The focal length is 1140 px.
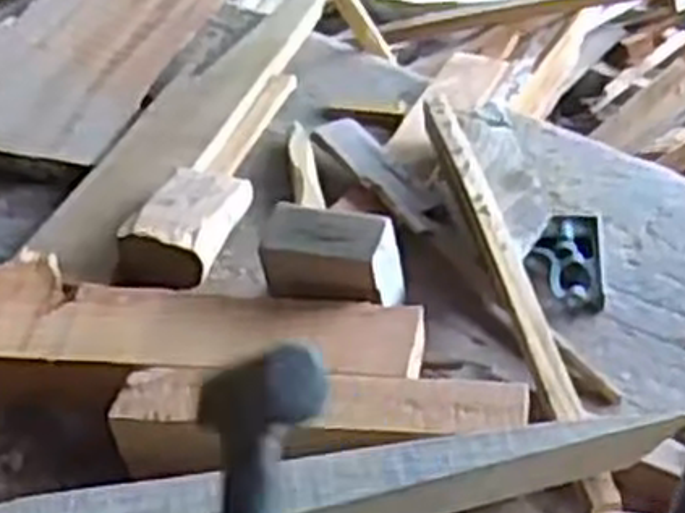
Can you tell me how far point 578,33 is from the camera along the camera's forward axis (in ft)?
5.962

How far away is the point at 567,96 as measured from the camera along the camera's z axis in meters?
1.789

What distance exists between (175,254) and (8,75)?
313 millimetres

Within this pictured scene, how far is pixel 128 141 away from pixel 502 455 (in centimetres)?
48.9

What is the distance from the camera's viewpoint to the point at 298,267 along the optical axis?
0.730m

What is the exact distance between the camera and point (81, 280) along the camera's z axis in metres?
0.785

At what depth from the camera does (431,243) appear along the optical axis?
2.729 feet

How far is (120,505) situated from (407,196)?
0.367 metres

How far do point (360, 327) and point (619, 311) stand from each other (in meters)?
0.191

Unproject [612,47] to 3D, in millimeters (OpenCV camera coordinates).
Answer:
(441, -338, 1848)

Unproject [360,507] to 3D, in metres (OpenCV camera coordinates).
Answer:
(0.010, 0.128, 0.583)

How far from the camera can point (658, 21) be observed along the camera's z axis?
6.169ft

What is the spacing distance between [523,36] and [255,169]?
3.182ft

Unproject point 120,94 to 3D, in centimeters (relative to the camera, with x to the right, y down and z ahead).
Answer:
(-18.1, -13.4, 103.1)

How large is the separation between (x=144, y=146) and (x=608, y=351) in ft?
1.350

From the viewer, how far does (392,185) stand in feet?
2.915

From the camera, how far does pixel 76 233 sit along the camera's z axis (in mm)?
831

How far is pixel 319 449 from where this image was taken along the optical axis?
0.612 m
